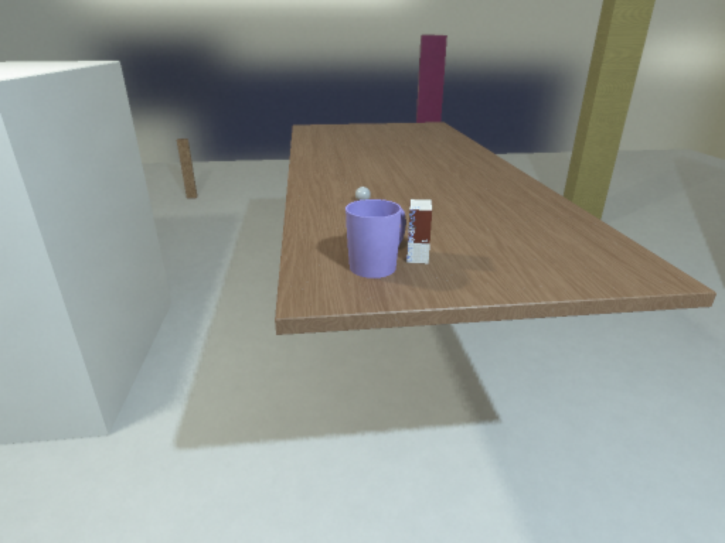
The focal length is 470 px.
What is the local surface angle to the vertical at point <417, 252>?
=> 0 degrees
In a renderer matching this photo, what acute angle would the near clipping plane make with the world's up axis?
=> 27 degrees
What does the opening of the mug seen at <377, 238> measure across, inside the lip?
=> 3.5 inches
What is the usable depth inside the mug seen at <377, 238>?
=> 4.3 inches
